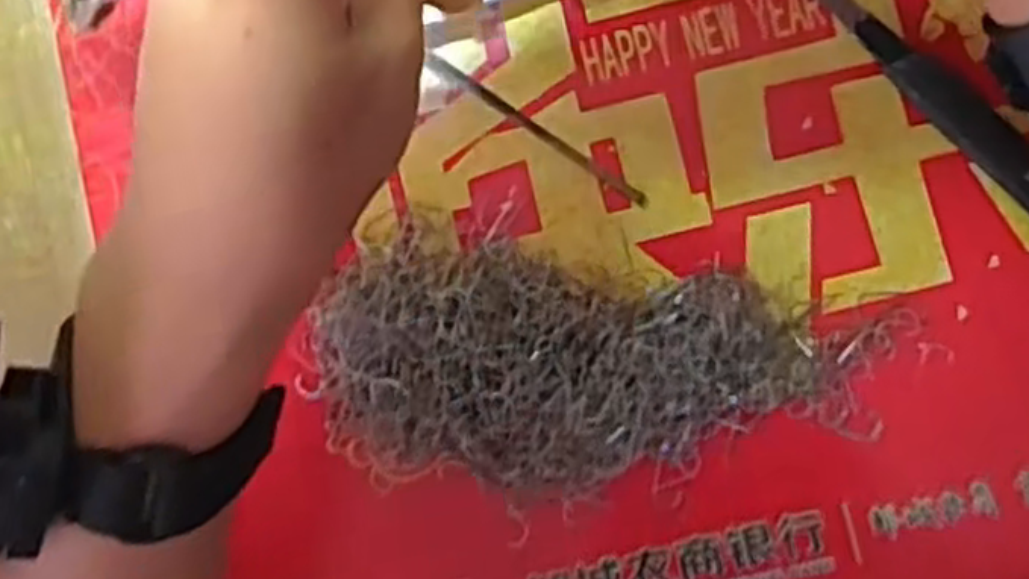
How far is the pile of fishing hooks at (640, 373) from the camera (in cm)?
40.6
